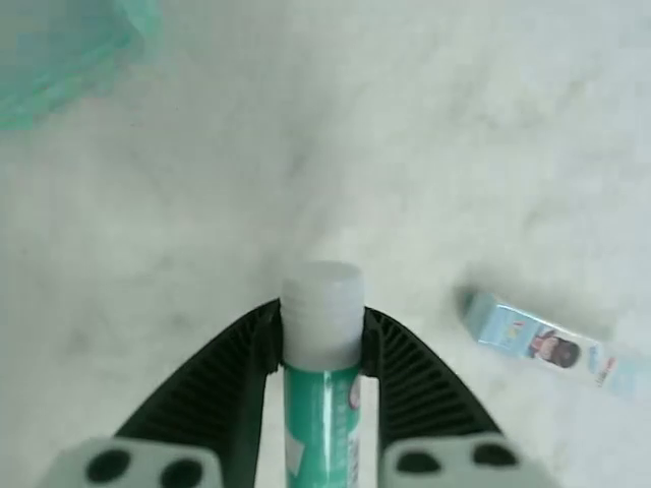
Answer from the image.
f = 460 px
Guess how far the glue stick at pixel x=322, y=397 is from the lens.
12.1 cm
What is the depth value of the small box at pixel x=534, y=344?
17.7 cm
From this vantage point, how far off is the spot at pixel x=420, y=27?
15.0 cm
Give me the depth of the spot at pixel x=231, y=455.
7.9 cm
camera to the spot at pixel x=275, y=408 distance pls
17.6 cm
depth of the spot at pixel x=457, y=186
16.4 cm
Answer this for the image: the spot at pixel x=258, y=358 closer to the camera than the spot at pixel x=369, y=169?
yep
